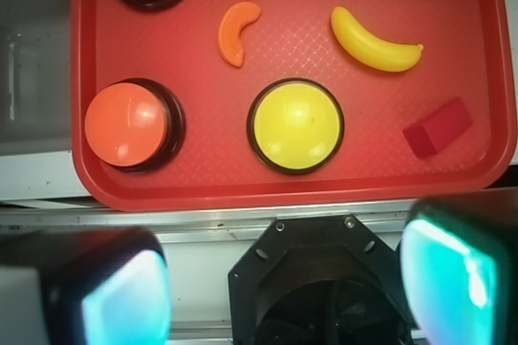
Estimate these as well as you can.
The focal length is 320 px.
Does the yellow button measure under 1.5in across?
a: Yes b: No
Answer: b
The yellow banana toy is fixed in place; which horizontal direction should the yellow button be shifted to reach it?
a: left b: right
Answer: b
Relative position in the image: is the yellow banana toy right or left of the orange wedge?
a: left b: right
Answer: b
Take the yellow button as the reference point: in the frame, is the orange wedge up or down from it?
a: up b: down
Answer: a
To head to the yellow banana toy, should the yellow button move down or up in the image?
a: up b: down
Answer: a
